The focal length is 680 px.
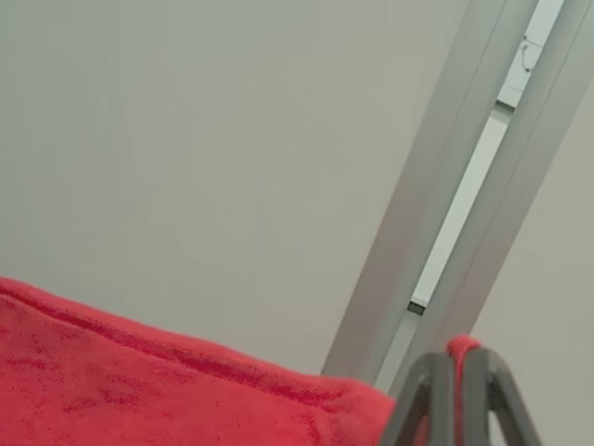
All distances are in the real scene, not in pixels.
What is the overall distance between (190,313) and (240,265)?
0.05m

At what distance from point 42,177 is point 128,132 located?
0.07 meters

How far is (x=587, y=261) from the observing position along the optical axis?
41.1cm

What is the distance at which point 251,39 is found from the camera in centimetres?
45.7

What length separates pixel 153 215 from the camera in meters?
0.49

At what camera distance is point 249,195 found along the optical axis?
0.47 meters

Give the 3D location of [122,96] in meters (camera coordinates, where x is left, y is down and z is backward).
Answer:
(0.110, -0.080, -0.486)

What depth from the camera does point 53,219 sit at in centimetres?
51.2

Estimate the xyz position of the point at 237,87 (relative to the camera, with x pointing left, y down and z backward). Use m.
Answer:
(0.035, -0.084, -0.464)

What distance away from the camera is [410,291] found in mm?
451

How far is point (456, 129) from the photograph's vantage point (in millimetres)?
427

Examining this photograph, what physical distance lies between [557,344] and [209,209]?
249 mm

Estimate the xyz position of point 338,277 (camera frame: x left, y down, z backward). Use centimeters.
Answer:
(-2.8, 3.7, -46.2)

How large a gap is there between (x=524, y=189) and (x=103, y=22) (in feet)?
0.94

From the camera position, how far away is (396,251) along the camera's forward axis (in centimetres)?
44.9

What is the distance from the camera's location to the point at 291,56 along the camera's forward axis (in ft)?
1.48

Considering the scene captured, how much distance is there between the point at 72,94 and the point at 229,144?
10.9cm

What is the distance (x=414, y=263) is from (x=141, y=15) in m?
0.23
